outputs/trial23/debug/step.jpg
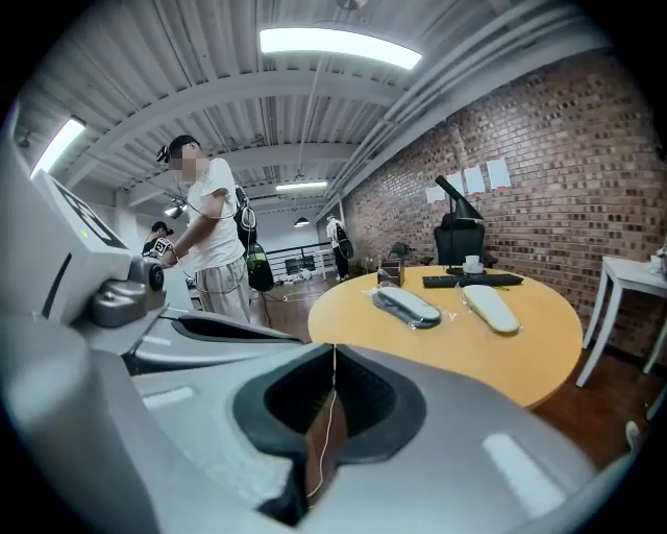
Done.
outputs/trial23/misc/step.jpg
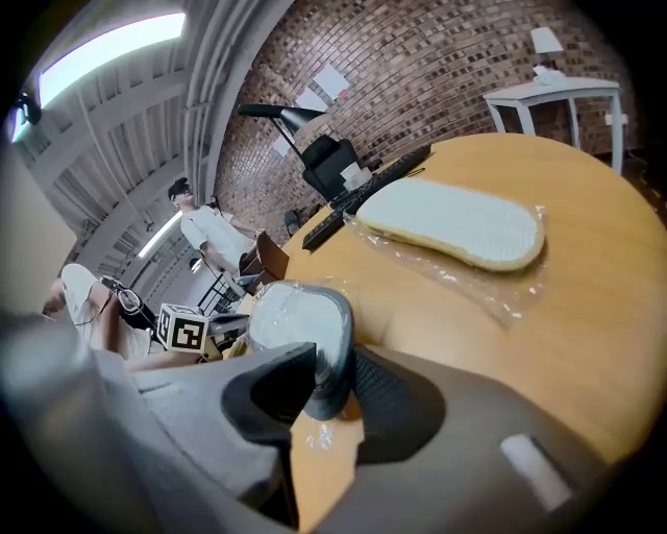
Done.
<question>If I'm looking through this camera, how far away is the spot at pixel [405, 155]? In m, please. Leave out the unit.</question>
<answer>0.37</answer>
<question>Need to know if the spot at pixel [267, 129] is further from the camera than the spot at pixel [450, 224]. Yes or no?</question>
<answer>Yes.</answer>
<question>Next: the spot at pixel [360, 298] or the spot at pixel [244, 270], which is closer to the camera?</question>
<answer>spot at pixel [360, 298]</answer>
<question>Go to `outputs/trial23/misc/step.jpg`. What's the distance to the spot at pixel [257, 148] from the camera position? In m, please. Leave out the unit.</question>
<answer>1.68</answer>
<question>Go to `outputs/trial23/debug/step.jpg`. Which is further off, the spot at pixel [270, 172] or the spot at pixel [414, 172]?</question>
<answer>spot at pixel [270, 172]</answer>
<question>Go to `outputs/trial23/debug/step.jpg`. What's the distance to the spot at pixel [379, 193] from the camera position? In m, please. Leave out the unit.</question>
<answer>3.05</answer>
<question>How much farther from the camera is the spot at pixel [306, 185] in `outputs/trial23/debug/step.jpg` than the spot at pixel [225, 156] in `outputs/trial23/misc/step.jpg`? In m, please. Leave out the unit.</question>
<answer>1.39</answer>
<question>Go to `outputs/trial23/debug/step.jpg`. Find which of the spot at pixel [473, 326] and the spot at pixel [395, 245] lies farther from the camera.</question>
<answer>spot at pixel [395, 245]</answer>
